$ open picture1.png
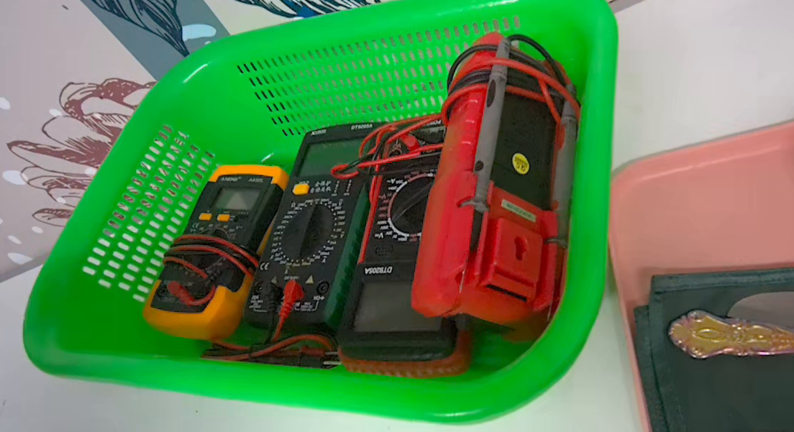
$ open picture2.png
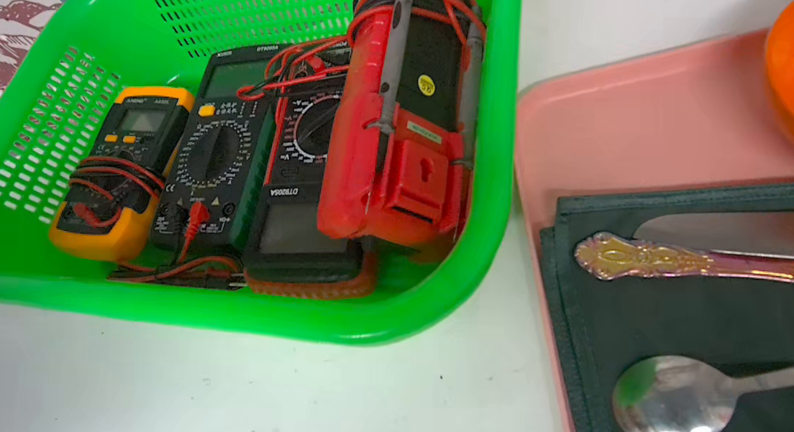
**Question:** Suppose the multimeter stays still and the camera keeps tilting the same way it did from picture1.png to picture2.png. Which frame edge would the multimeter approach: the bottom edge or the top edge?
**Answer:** the top edge

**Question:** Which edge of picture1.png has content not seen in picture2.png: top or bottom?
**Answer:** top

